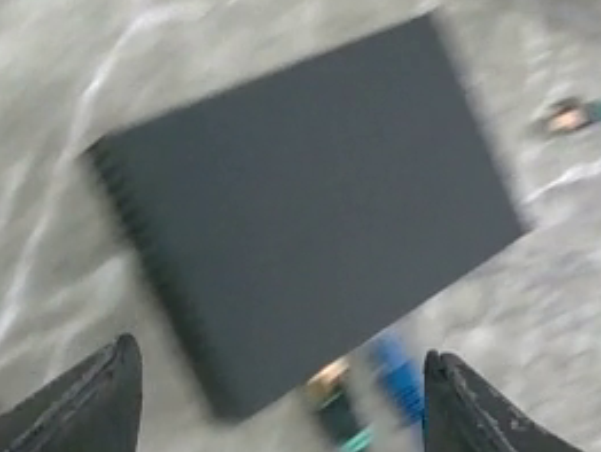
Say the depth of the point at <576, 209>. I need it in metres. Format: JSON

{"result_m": 0.432}

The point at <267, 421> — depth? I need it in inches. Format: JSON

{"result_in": 12.4}

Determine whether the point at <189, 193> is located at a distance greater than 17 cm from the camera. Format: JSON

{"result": true}

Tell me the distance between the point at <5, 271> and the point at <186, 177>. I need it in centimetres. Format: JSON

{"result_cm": 6.3}

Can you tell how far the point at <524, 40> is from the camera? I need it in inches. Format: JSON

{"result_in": 17.1}

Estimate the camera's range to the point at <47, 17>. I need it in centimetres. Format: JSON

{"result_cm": 30.0}

